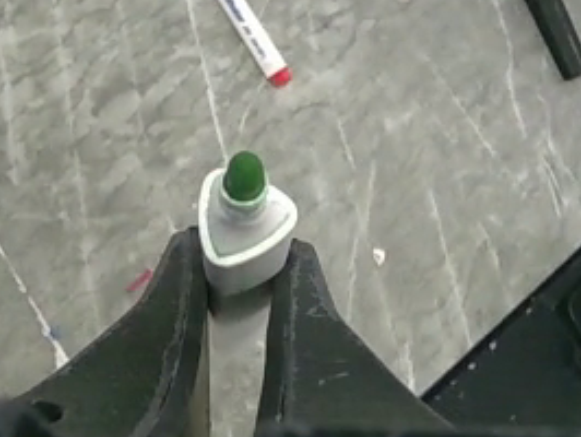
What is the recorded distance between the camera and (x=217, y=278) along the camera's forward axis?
0.404ft

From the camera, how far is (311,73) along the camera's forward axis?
1.577 ft

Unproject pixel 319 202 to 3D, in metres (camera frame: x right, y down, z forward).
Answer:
(0.016, -0.009, 0.461)

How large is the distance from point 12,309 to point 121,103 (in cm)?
11.3

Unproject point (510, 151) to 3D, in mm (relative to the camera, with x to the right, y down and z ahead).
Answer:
(139, -43, 540)

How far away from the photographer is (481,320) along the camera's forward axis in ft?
1.617

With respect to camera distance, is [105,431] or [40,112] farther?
[40,112]

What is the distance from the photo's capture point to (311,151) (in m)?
0.466

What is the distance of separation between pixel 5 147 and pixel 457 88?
0.921 feet

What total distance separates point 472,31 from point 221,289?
47.0 cm

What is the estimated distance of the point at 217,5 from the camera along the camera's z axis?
46.2cm

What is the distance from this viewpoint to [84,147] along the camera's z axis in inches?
15.91

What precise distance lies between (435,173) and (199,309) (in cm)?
40.8

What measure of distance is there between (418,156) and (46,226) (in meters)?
0.222

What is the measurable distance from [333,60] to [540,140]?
0.159m

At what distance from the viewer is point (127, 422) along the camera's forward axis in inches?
2.94

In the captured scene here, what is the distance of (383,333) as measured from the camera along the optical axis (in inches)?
18.04

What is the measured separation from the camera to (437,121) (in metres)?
0.517

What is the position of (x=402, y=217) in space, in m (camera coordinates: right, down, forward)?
(0.063, -0.001, 0.485)
